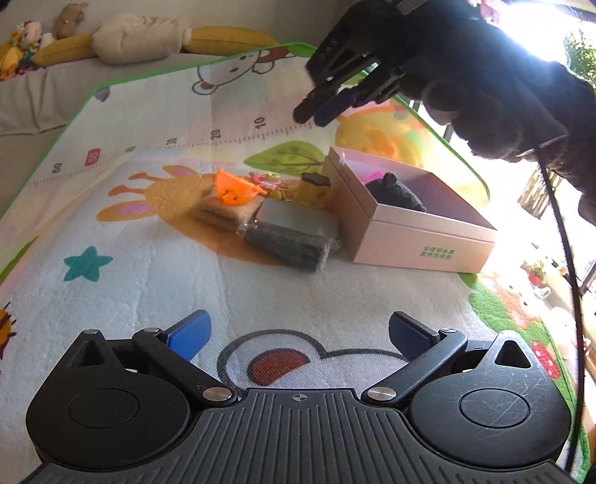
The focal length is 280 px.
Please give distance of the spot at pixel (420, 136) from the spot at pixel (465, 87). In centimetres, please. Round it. 46 centimeters
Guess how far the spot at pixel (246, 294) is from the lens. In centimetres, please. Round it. 22 centimeters
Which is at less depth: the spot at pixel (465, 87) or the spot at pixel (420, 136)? the spot at pixel (465, 87)
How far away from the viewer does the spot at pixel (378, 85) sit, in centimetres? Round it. 20 centimeters
